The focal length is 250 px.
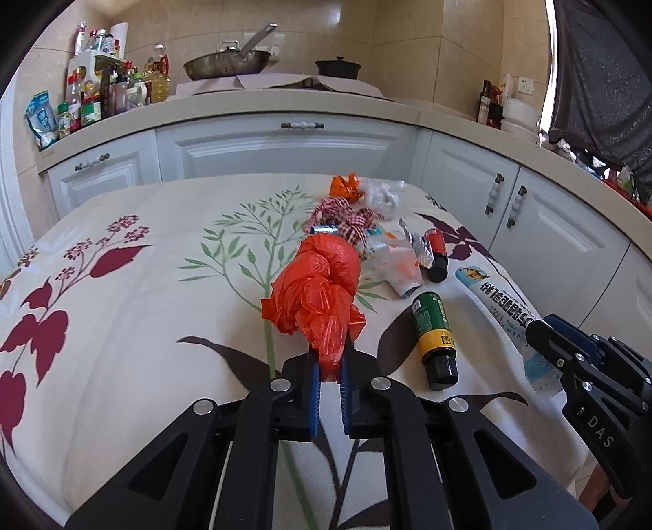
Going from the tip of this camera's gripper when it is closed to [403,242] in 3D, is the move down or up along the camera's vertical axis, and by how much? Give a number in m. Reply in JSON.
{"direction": "up", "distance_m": 0.059}

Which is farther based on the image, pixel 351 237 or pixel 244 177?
pixel 244 177

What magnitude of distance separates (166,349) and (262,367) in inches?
2.69

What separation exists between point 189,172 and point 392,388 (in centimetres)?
68.5

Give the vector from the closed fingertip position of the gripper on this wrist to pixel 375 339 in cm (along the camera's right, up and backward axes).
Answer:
(3.2, -1.0, -3.3)

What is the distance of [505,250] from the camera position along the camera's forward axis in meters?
0.544

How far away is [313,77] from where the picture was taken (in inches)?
21.28

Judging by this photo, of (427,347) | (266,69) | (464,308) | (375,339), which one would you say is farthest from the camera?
(266,69)

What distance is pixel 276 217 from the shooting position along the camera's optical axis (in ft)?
0.964

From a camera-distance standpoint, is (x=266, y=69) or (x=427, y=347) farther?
(x=266, y=69)

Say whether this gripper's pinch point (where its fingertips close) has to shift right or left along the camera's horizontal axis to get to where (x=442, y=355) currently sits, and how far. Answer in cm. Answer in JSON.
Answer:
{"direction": "right", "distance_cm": 6.9}

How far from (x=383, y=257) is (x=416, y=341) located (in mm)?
65

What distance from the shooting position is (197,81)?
521mm

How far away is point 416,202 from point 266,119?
440 millimetres

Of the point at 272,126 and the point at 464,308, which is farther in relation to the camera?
the point at 272,126

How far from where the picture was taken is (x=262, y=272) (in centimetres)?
20.8

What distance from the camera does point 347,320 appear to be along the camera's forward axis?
11.6 cm

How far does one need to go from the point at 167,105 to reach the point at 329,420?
671 mm

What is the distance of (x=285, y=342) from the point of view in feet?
0.511

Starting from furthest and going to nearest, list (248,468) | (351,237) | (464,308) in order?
(351,237) > (464,308) > (248,468)

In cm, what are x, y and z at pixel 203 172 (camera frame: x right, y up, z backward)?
(-33.5, 26.8, -56.4)

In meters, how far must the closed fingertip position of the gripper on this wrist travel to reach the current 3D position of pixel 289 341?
0.038

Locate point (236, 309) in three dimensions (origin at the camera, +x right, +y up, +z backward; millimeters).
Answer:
(-68, -26, -172)

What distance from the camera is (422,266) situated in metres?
0.234

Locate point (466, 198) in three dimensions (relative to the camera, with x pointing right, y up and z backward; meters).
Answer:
(0.399, 0.219, -0.628)

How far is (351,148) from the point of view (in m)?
0.689

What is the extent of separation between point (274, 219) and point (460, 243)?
234 millimetres
